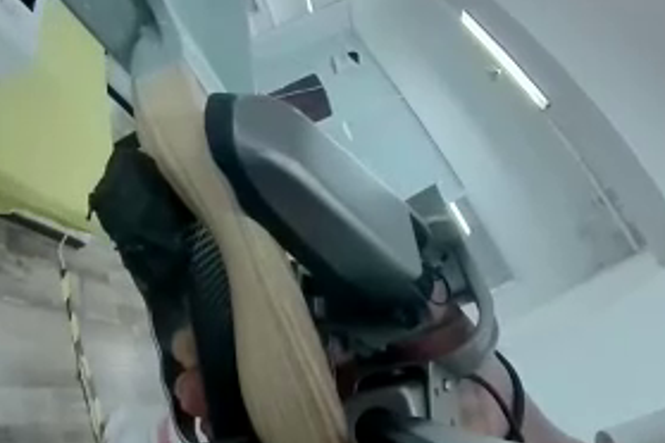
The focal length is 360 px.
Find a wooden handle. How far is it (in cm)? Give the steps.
Pixel: (268, 329)
Edges: (236, 357), (314, 328)
Size in the image = sqrt((314 - 236)**2 + (357 - 328)**2) = 83 px
Actual size ~ 2.1 cm
Distance from the camera = focal length * actual size / size in the image = 360 * 2.1 / 83 = 9.1 cm
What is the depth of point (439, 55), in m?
3.504
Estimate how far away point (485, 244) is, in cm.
323.4
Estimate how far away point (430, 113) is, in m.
3.630
